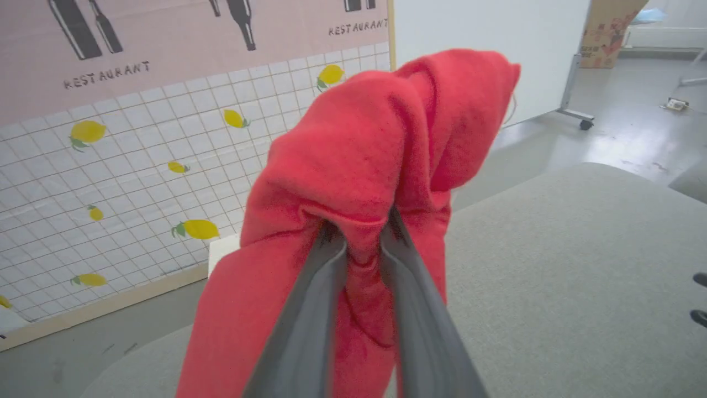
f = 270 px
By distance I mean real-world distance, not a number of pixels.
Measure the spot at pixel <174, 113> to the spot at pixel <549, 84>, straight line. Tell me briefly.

The distance is about 172.2 cm.

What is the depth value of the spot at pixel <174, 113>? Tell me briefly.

About 64.9 cm from the camera.

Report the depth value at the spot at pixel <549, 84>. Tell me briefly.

Its depth is about 141.7 cm.

